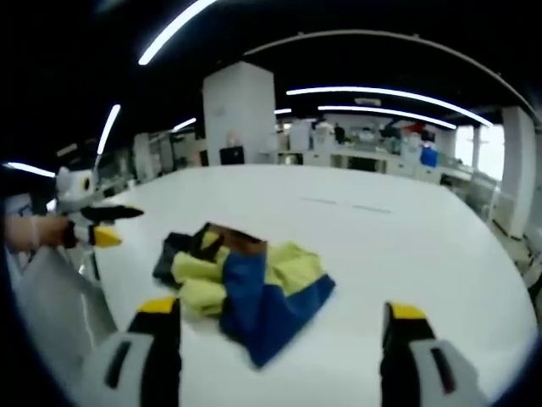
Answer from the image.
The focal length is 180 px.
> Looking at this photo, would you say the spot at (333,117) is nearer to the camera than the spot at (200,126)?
no
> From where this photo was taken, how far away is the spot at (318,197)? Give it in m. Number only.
0.56
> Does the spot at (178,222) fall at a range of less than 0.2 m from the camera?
no
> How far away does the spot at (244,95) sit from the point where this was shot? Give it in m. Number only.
2.43
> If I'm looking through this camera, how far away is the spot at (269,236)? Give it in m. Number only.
0.37
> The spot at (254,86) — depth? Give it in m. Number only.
2.56
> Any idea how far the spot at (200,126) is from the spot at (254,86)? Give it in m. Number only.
1.47
